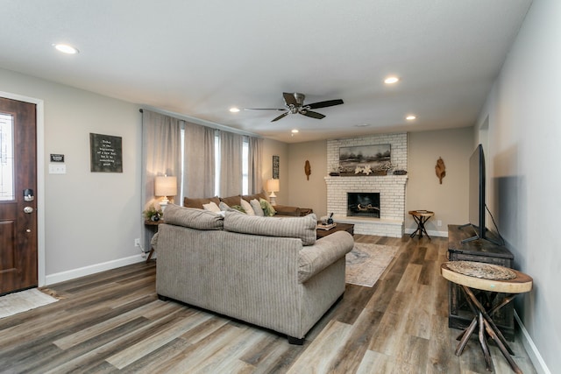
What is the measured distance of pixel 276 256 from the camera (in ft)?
6.97

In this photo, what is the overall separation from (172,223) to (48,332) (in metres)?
1.23

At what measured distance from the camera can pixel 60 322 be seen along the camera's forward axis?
93.6 inches

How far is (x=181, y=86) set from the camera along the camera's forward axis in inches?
134

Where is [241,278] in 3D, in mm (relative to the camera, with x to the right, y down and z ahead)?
(-317, 748, 2283)

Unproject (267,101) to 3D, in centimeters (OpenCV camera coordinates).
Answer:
(-18, -122, 400)

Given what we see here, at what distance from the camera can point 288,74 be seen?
3.01m

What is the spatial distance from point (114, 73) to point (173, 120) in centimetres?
174

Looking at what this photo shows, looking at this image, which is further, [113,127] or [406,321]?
[113,127]

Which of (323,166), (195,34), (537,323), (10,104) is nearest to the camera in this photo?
(537,323)

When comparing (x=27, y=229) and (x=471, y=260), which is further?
(x=27, y=229)

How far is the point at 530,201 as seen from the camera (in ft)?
6.36

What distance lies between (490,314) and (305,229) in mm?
1403

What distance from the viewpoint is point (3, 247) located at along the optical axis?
299cm

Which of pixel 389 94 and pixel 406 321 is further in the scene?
pixel 389 94

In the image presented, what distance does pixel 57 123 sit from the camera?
3.33 m

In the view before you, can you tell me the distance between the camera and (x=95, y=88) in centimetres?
347

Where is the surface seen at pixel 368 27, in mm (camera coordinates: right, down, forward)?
(663, -1201, 2115)

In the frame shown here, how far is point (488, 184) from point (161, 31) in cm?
396

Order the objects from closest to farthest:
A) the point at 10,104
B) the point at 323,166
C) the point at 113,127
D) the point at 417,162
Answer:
the point at 10,104
the point at 113,127
the point at 417,162
the point at 323,166

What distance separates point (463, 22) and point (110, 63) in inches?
121

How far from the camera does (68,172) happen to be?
344 centimetres

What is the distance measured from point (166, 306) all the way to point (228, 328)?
0.77 meters
